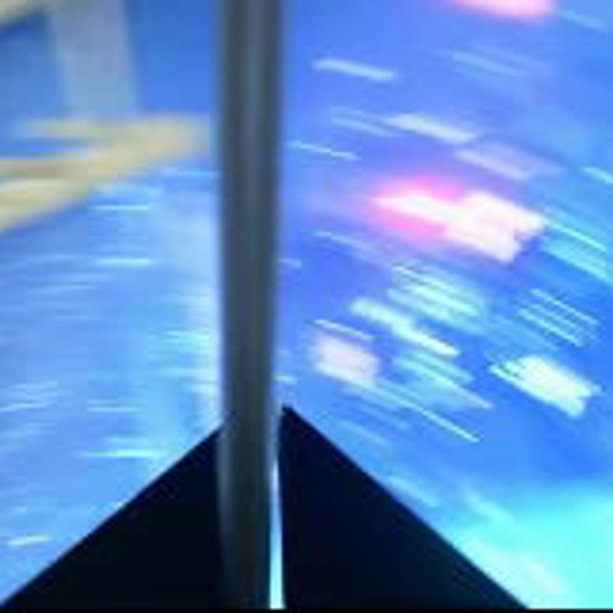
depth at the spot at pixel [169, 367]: 42.8 cm
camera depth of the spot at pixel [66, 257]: 43.5 cm
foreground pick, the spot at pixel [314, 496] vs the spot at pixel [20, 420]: the spot at pixel [314, 496]
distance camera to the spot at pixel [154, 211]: 42.2 cm
